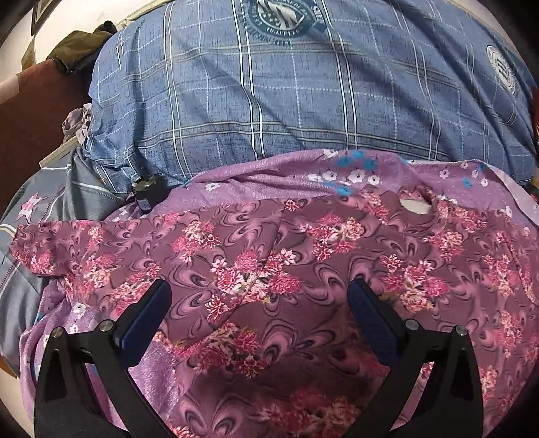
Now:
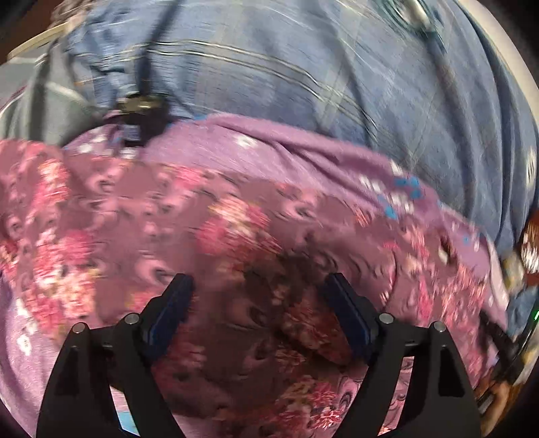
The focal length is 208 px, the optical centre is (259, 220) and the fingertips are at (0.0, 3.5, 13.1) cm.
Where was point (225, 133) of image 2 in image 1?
[199, 186]
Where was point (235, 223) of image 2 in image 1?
[191, 233]
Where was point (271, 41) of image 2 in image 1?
[202, 112]
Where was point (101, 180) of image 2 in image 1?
[124, 233]
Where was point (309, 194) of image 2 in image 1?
[247, 204]
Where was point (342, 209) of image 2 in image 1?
[273, 205]
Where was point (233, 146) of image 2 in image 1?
[203, 192]
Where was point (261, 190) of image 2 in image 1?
[213, 212]
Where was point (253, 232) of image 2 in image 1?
[200, 235]
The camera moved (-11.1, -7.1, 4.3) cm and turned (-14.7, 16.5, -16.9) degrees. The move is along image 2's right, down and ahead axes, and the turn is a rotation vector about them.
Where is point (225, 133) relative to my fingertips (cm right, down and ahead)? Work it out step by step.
Same point in image 1: (199, 186)
Lens distortion: small
Without the rotation = (199, 186) rotated by (14.7, -16.5, 16.9) degrees = (142, 88)
Disparity in x = 142 - 225 = -83 px
Pixels from centre = 142 - 259 = -117 px
Depth = (focal length * move right - pixels from centre * move ahead) / disparity = (208 * (-11.1) - (-117) * 4.3) / (-83) = (-2308.8 - (-503.1)) / (-83) = -1805.7 / (-83) = 21.8 cm
Right of the camera ~ -3.9 cm
Down from the camera ~ -9.8 cm
Offset = (right, down, depth) - fingertips = (-3.9, -9.8, 21.8) - (0.0, 3.5, 13.1) = (-3.9, -13.3, 8.7) cm
Between the fingers? no
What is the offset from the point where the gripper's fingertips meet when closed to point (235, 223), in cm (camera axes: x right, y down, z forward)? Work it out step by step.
Same point in image 1: (191, 233)
Lens distortion: small
Without the rotation = (191, 233) rotated by (14.7, -16.5, 16.9) degrees = (120, 143)
Disparity in x = 120 - 235 = -115 px
Pixels from centre = 120 - 259 = -139 px
Depth = (focal length * move right - pixels from centre * move ahead) / disparity = (208 * (-11.1) - (-139) * 4.3) / (-115) = (-2308.8 - (-597.7)) / (-115) = -1711.1 / (-115) = 14.9 cm
Right of the camera = (x - centre x) * depth / focal length = (235 - 259) * 14.9 / 208 = -1.7 cm
Down from the camera = (y - centre y) * depth / focal length = (223 - 220) * 14.9 / 208 = 0.2 cm
Offset = (right, down, depth) - fingertips = (-1.7, 0.2, 14.9) - (0.0, 3.5, 13.1) = (-1.7, -3.3, 1.8) cm
Between the fingers? no
